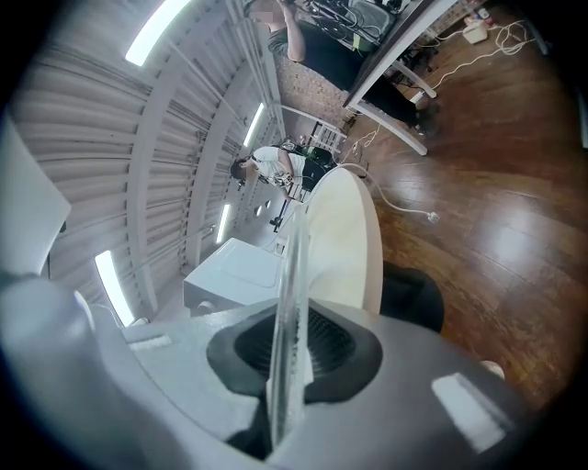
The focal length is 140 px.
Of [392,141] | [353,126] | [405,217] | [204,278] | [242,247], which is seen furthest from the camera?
[353,126]

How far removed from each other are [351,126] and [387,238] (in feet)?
11.406

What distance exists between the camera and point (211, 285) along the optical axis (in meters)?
0.262

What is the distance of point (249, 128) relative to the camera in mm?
2688

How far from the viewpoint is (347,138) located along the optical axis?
2987 mm

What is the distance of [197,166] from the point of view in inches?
90.59

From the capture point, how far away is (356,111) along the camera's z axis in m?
2.646

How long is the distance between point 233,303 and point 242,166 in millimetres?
1429

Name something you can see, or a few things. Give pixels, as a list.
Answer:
- plate [297, 247]

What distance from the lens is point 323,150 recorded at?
4.756 feet

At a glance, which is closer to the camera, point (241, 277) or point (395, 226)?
point (241, 277)

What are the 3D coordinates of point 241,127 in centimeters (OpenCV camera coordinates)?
(-159.2, -288.2, 315.3)

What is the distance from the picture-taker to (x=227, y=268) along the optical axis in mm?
337

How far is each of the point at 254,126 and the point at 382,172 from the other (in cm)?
299.2

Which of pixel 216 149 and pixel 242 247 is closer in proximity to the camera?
pixel 242 247

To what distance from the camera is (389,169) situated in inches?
47.70

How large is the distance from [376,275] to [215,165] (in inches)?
124.28

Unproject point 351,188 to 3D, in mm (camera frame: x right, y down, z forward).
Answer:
(92, -74, 227)
